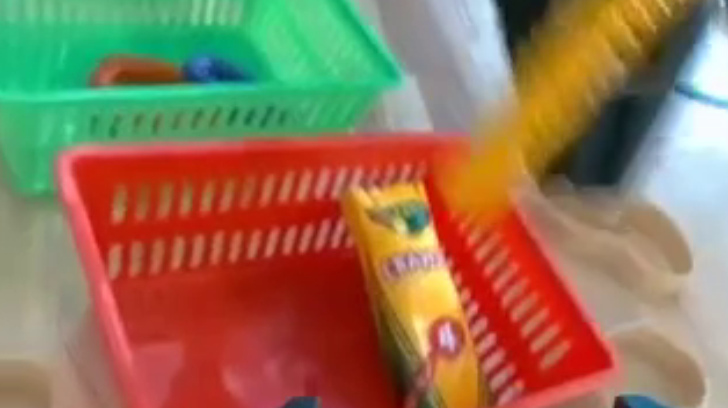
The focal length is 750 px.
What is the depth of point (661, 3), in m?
0.12
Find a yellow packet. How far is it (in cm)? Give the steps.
Pixel: (388, 214)
Opposite edges: (374, 312), (455, 290)
Apparent span = √((455 − 374)² + (312 − 290)²) = 84 px
Real span ≈ 2.9 cm
Depth = focal length × real span / apparent span = 750 × 2.9 / 84 = 25.9 cm
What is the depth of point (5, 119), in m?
0.22
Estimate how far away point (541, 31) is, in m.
0.13
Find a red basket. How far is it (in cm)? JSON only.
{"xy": [207, 226], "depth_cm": 25.4}
